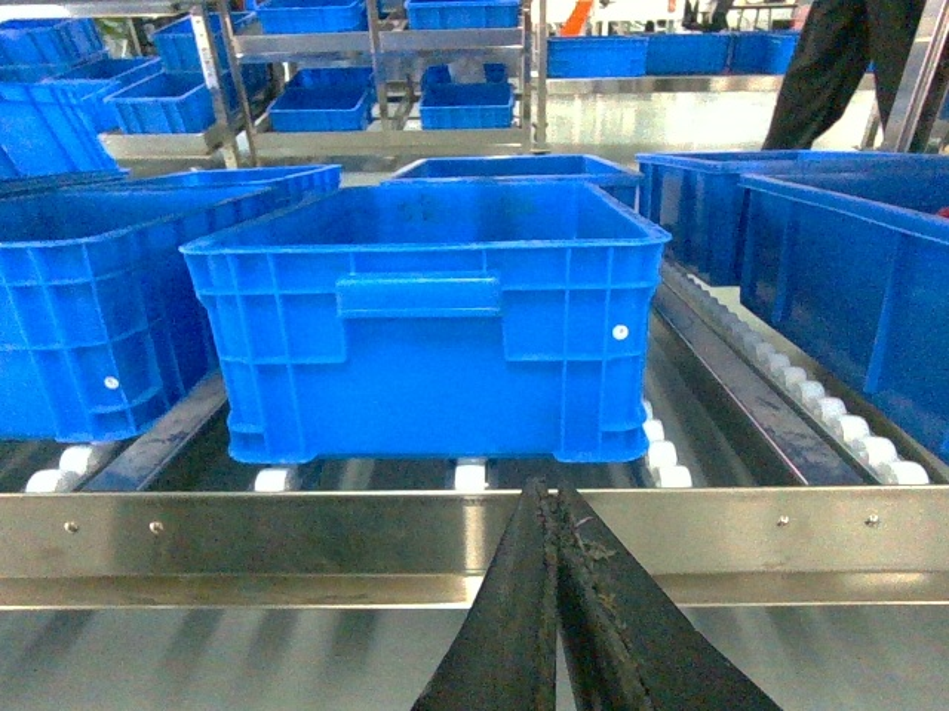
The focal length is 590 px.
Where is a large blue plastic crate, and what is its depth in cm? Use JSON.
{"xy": [433, 304], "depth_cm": 37.0}
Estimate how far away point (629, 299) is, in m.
0.39
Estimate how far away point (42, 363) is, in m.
0.45
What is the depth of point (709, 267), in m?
0.87
